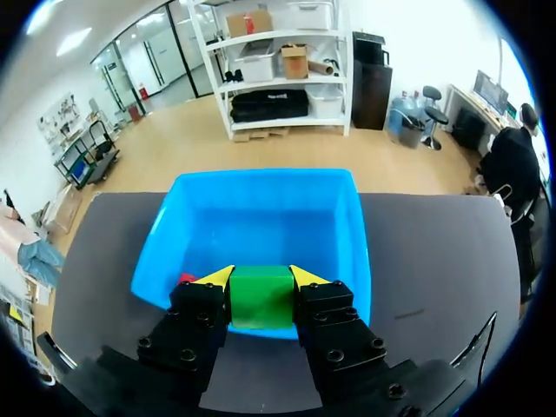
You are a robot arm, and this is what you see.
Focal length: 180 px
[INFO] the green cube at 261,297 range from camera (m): 0.09
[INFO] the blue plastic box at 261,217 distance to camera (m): 0.25
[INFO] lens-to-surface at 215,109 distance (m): 2.31
